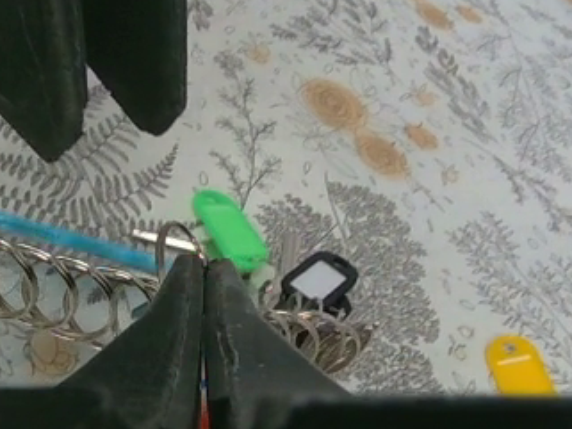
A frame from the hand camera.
To reach the yellow key at (515, 365) starting at the green tag at (239, 242), which would be the wrong way to move in the image, right or left?
Answer: left
Sweeping the gripper from the image's right edge toward its left edge, which object does it meet first, the yellow key at (515, 365) or the green tag at (239, 242)?
Answer: the yellow key
If a printer prints this photo starting from its bottom edge, which of the yellow key at (515, 365) or the green tag at (239, 242) gets printed first?
Answer: the yellow key
